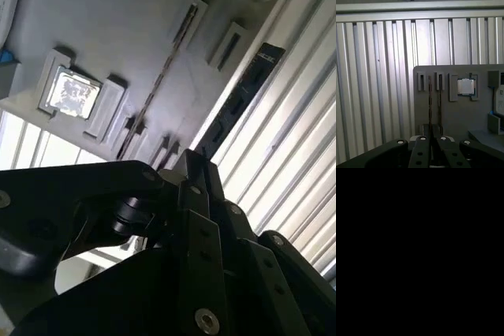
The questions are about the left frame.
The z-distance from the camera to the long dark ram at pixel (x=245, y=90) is 141 mm.
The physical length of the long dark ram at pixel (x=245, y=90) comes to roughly 58 mm.
